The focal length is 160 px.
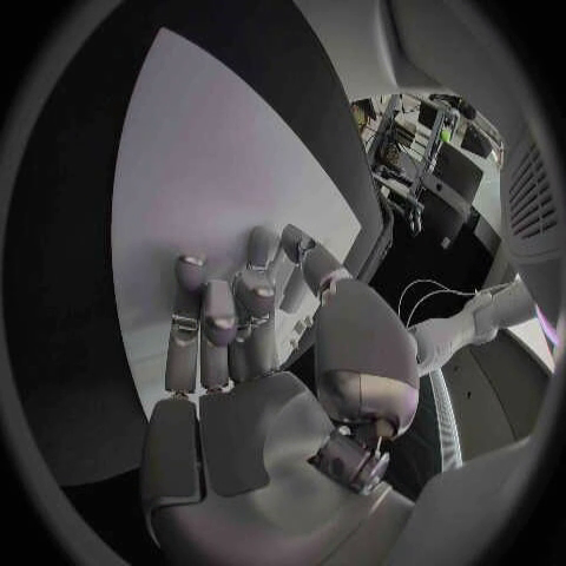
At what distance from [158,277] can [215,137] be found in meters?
0.07

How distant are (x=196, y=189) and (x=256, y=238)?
0.06 meters

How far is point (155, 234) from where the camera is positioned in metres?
0.07

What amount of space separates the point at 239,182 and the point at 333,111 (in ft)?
0.34

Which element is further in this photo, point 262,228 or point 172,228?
point 262,228

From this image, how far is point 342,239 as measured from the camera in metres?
0.26

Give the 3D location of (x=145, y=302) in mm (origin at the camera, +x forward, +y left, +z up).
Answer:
(83, 89, -11)

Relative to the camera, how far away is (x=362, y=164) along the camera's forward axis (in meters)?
0.19

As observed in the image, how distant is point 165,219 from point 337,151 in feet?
0.55

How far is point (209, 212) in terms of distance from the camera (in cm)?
8.8

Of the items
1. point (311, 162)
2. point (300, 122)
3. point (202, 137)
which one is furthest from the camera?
point (311, 162)

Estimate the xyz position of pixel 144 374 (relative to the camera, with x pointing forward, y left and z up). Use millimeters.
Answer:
(105, 125, -69)

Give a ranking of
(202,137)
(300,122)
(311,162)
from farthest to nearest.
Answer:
(311,162) > (300,122) > (202,137)

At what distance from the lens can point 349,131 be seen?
0.14 metres

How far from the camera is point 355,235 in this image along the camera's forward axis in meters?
0.31

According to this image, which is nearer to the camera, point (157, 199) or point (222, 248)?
point (157, 199)

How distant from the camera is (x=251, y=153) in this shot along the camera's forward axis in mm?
86

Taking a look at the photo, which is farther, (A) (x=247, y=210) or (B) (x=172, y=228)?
(A) (x=247, y=210)

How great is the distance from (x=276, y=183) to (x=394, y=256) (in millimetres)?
3375

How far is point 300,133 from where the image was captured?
0.10 m

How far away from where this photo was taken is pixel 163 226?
0.07 m

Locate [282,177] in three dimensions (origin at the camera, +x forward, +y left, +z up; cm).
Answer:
(11.1, -0.3, 6.4)

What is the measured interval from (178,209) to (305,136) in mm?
103
